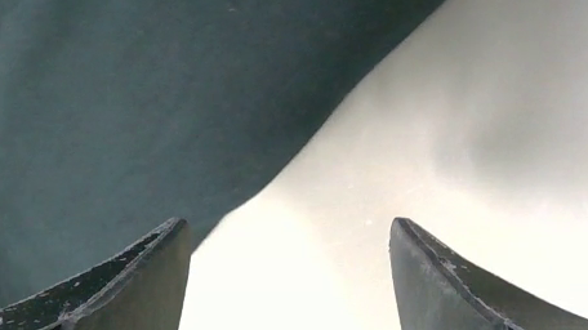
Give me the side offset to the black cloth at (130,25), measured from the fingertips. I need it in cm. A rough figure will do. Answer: left: 6 cm
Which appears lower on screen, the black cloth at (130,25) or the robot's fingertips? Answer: the robot's fingertips
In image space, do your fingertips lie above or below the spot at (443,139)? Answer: below
